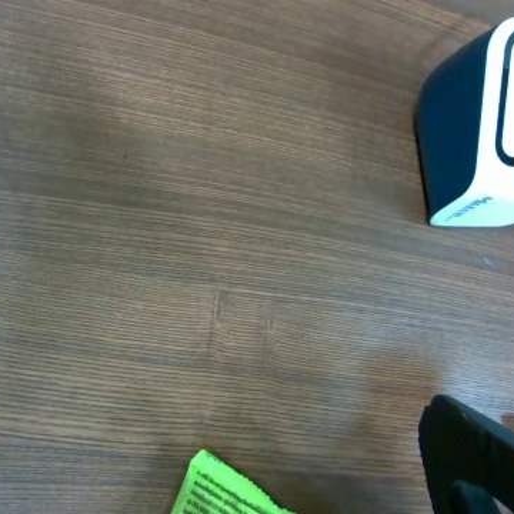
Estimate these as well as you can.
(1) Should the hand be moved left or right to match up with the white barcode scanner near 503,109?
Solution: right
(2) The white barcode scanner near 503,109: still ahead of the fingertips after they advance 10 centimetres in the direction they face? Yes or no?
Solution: yes
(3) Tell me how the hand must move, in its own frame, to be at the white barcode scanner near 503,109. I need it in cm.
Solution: right by 19.6 centimetres, up by 2.9 centimetres and forward by 23.2 centimetres
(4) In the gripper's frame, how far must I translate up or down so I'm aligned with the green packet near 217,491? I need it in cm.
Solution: down by 16.2 centimetres
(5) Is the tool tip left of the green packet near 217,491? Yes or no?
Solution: yes
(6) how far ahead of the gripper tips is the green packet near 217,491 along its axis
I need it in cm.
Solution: roughly 10.6 centimetres
